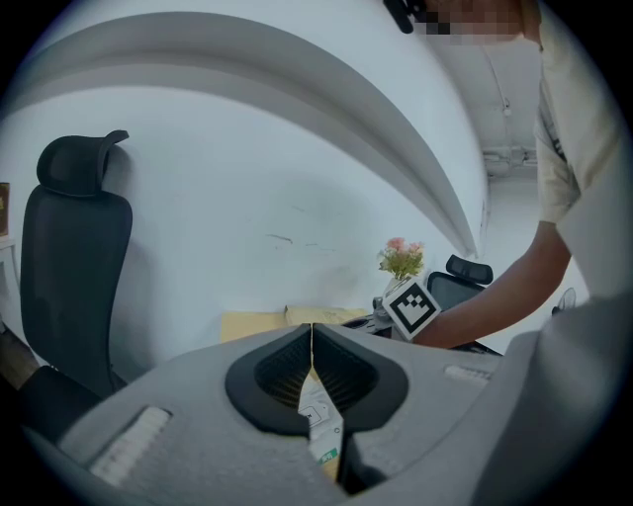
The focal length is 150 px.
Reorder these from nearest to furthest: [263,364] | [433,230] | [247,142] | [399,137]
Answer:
1. [263,364]
2. [247,142]
3. [399,137]
4. [433,230]

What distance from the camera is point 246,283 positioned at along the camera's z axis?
410 mm

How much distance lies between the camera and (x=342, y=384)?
67 mm

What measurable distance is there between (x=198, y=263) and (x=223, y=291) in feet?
0.343

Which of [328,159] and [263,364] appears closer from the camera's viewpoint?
[263,364]

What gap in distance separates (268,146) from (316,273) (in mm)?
423

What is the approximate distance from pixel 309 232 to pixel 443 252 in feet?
4.429

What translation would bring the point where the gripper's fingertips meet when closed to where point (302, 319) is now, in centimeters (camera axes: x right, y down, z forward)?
(-4.9, 14.9, 30.2)

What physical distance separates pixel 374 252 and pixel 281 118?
607 mm

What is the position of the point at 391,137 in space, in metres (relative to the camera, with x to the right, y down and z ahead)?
(0.304, -0.461, 0.482)

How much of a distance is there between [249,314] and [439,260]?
4.801ft

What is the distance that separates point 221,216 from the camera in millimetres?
343

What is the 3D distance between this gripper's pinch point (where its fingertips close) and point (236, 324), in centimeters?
37.3

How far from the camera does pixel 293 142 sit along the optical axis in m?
0.379

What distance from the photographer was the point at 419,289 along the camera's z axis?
0.595 feet

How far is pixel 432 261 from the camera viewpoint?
1006 millimetres

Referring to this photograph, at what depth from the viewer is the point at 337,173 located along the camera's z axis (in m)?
0.468

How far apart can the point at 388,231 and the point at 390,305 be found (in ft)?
1.779

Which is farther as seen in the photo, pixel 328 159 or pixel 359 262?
pixel 359 262

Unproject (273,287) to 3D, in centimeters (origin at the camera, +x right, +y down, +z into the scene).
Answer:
(-13.4, 11.4, 45.2)

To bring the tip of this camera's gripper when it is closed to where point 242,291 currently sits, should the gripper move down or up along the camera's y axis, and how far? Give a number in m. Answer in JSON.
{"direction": "down", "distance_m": 0.066}

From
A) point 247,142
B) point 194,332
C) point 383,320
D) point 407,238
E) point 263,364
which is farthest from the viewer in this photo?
point 407,238

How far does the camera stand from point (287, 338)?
8.0cm

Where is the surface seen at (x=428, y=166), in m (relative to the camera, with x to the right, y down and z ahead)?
(0.540, -0.407, 0.559)

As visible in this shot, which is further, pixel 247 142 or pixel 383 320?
pixel 247 142

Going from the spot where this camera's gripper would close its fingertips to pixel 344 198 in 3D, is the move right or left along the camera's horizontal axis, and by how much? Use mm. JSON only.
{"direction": "right", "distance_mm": 92}

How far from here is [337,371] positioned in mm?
72
